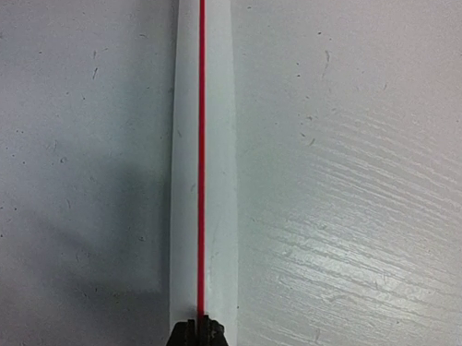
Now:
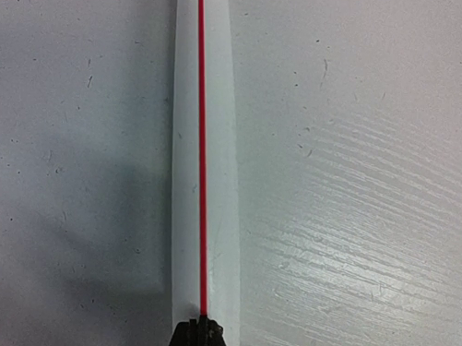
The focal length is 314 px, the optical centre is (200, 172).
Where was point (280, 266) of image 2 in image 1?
[284, 253]
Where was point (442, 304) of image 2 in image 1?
[446, 293]
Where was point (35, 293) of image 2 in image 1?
[38, 283]
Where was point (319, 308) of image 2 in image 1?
[323, 296]
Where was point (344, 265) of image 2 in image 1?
[347, 253]
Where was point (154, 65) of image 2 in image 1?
[158, 56]
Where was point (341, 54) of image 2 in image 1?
[343, 46]
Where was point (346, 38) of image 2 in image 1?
[347, 30]
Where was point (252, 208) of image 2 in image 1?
[255, 195]
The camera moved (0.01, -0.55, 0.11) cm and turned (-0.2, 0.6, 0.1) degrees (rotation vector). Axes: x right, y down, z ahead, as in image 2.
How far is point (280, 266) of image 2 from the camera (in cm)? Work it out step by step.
In image 1: (284, 253)
Lens distortion: too large to triangulate
Depth by eye: about 12.1 cm
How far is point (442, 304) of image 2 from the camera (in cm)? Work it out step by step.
In image 1: (446, 293)
Lens distortion: too large to triangulate
Depth by eye: about 10.7 cm
